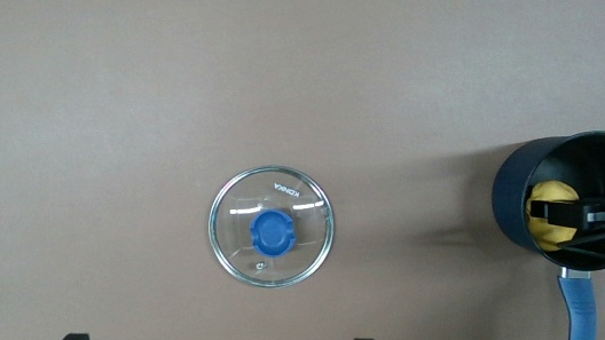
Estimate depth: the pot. 53 centimetres.
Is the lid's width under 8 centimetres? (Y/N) N.
